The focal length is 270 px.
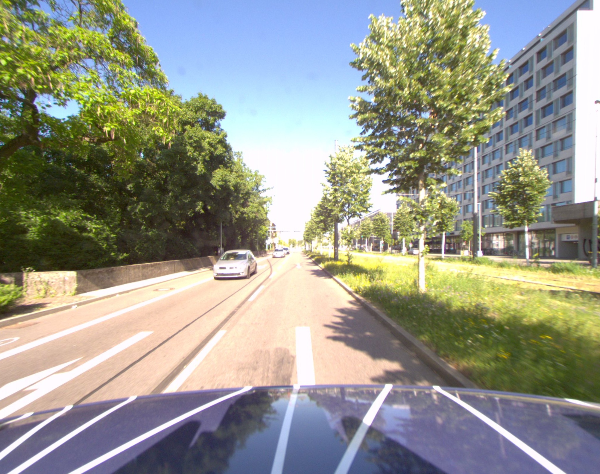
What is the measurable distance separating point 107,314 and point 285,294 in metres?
5.27

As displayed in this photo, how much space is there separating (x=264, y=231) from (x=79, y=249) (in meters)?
56.1

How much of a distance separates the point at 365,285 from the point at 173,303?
6516 mm

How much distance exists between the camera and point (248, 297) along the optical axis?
9.12 meters

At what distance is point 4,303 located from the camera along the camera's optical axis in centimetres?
623

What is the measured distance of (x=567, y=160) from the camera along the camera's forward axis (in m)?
36.2

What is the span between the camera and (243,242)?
135ft

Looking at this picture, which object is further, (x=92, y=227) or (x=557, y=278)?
(x=557, y=278)

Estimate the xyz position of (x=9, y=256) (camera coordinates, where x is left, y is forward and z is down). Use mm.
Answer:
(9572, 8830, 654)

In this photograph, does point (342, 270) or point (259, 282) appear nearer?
point (259, 282)

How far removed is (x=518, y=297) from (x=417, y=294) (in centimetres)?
307

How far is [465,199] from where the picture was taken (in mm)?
57781

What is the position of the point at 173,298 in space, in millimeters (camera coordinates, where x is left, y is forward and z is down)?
(4435, 9399, 2147)

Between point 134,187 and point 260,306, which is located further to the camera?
point 134,187

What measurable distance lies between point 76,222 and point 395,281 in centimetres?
1238

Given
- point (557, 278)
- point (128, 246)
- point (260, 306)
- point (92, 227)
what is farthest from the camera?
point (128, 246)

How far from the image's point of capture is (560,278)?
473 inches

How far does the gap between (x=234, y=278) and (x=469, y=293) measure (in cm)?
952

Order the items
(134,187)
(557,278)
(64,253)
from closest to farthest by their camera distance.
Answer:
(64,253) → (557,278) → (134,187)

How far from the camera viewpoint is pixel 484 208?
5199 cm

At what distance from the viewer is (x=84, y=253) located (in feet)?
34.2

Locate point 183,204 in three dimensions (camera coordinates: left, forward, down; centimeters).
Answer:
(796, 1857, -221)

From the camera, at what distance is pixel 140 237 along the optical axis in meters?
16.3
